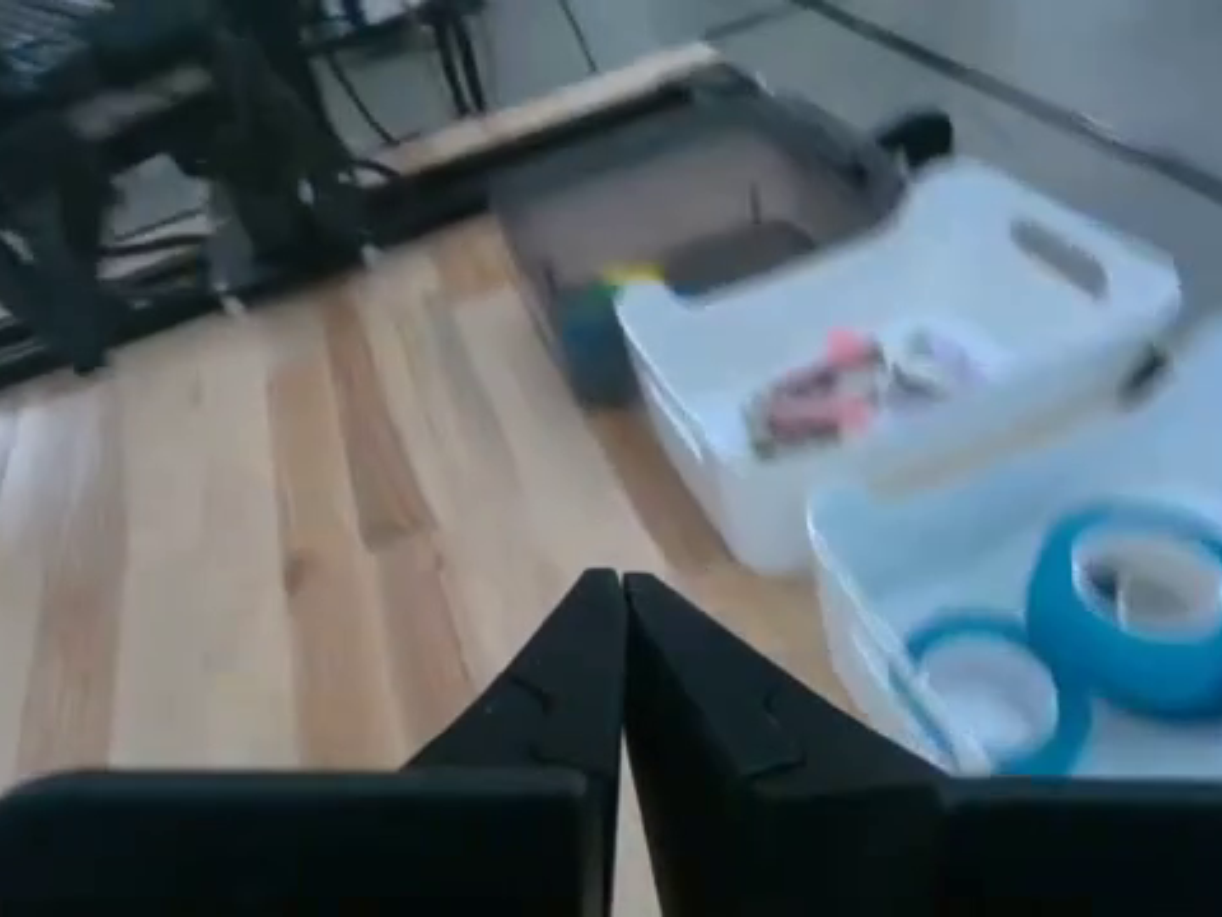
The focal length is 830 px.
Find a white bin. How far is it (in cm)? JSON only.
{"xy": [986, 263], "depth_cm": 40.2}
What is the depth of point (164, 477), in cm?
49.5
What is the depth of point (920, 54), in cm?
251.4
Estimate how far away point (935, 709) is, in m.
0.23
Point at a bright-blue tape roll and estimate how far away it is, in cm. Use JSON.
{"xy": [1162, 676], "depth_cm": 25.0}
